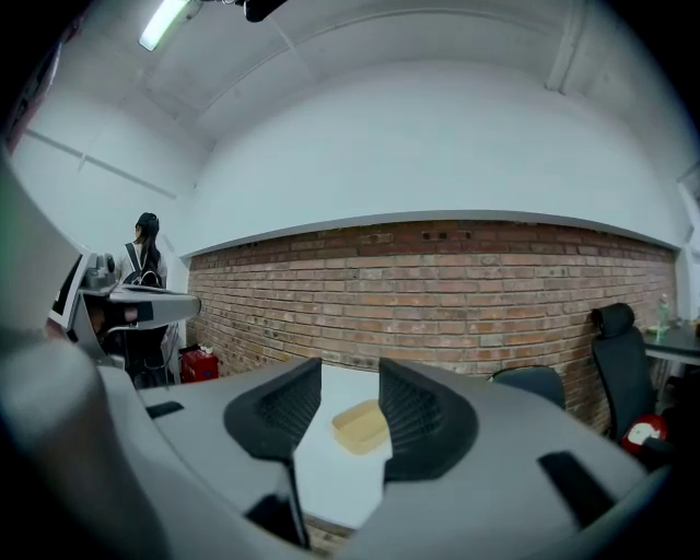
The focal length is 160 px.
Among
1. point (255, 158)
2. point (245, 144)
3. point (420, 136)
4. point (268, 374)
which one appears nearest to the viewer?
point (268, 374)

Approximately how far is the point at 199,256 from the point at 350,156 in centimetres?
173.7

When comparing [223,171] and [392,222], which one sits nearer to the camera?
[392,222]

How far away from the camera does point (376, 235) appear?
30.19 inches

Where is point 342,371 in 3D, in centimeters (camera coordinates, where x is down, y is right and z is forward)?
(42.4, -3.3, 68.9)

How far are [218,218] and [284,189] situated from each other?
27.46 inches

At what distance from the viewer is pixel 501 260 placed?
565 millimetres

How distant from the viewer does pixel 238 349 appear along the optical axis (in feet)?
3.218

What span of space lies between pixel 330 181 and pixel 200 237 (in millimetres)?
1265

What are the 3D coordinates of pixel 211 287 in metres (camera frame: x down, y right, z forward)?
(0.081, -1.210, 1.194)

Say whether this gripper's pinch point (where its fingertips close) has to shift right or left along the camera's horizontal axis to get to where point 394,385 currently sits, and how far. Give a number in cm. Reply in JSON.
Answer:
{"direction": "right", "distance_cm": 3.4}

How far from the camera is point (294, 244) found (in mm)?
920

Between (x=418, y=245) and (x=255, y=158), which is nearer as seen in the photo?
(x=418, y=245)

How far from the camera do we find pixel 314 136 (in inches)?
32.44

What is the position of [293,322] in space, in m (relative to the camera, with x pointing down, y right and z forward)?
(0.240, -0.306, 0.852)

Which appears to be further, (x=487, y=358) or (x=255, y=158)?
(x=255, y=158)

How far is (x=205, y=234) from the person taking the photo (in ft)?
3.582

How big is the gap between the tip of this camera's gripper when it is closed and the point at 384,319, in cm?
63.0

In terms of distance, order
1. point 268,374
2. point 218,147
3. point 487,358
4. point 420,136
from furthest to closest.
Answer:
1. point 218,147
2. point 420,136
3. point 487,358
4. point 268,374

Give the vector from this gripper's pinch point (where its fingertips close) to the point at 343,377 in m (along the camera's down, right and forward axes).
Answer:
(0.364, -0.019, 0.519)

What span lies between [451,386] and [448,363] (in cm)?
71.1

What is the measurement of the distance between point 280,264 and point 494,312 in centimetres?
111.2

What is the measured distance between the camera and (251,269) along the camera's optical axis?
1024 mm

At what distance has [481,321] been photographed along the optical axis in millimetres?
567

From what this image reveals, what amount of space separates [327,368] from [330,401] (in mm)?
264

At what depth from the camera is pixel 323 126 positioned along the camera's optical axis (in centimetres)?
81.8

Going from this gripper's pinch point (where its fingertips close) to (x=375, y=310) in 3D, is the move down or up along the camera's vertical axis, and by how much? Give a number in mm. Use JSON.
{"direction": "down", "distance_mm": 91}
